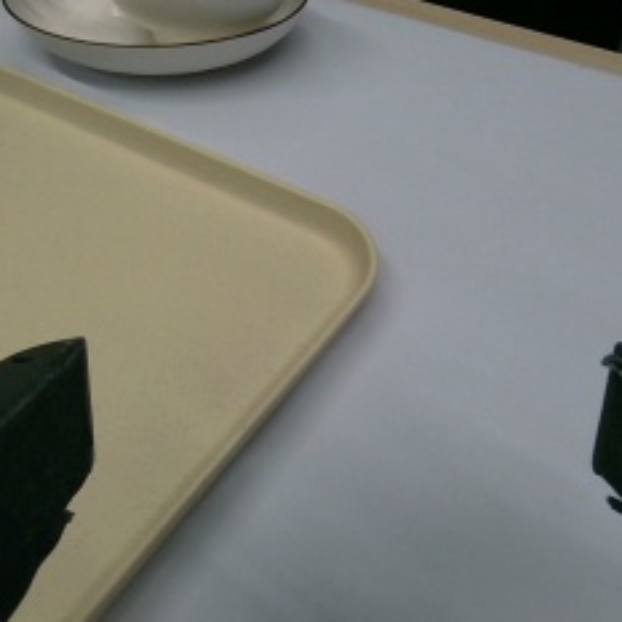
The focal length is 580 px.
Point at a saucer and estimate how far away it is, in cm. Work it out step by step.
Location: (158, 57)
Endpoints: (36, 37), (281, 37)
Size in pixels = 281 − 36 = 245 px
Physical size ≈ 13.3 cm
Distance = focal length × physical size ÷ size in pixels = 580 × 13.3 ÷ 245 = 31.5 cm
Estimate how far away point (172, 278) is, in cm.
22.0
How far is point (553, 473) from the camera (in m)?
0.175
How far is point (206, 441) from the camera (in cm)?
17.5
